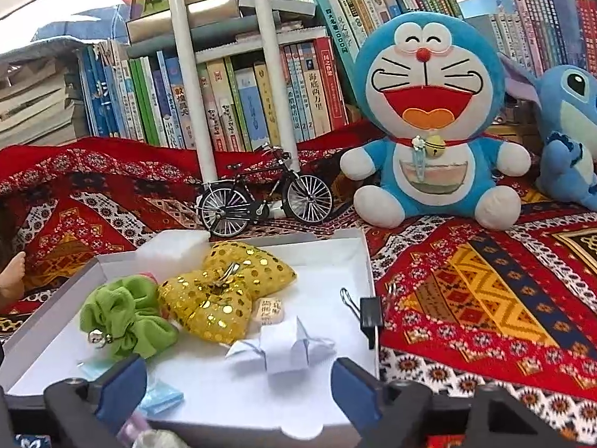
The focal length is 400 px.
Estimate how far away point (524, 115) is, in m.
0.429
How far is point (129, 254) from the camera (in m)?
0.428
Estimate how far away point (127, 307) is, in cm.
28.1
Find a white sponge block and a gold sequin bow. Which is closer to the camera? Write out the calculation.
White sponge block: pixel (175, 249), depth ≈ 35.2 cm
Gold sequin bow: pixel (226, 288), depth ≈ 31.8 cm
Depths: 31.8 < 35.2
Answer: gold sequin bow
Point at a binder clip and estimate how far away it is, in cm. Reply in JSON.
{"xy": [369, 310], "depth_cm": 24.7}
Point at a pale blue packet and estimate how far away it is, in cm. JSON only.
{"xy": [162, 398], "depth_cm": 24.4}
